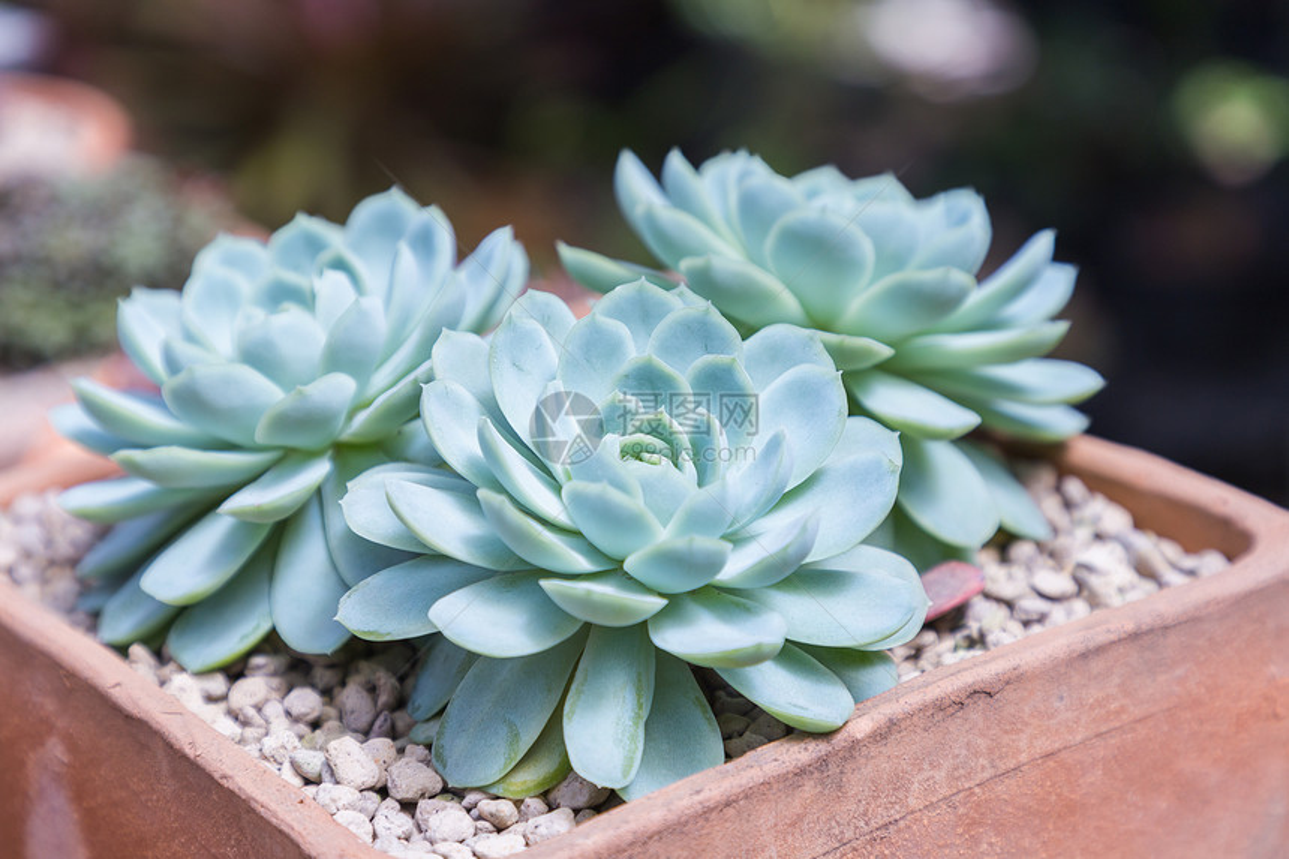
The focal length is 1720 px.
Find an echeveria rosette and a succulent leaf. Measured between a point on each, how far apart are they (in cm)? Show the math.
Echeveria rosette: at (633, 543), depth ≈ 32.5 cm
Succulent leaf: at (610, 705), depth ≈ 32.9 cm
Offset across the image ≈ 3.2 cm
Depth offset = 32.9 - 32.5 = 0.4 cm
Distance = √(offset across the image² + depth offset²) = √(3.2² + 0.4²) = 3.2 cm
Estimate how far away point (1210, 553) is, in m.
0.421
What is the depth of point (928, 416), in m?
0.382
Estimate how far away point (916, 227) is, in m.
0.401
